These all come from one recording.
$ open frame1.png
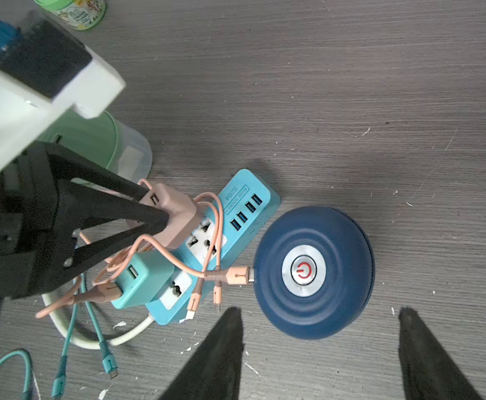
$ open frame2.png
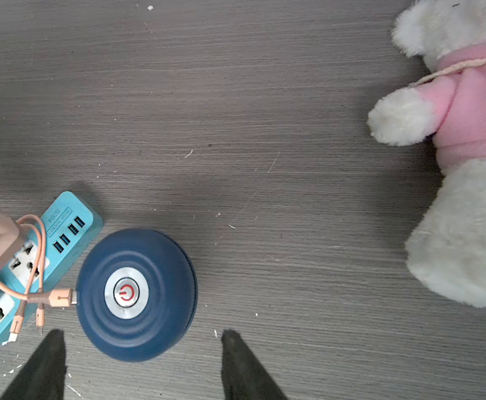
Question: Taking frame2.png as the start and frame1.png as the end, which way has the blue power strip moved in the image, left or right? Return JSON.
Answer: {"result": "right"}

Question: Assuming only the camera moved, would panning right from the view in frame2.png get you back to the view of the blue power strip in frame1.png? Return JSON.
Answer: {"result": "no"}

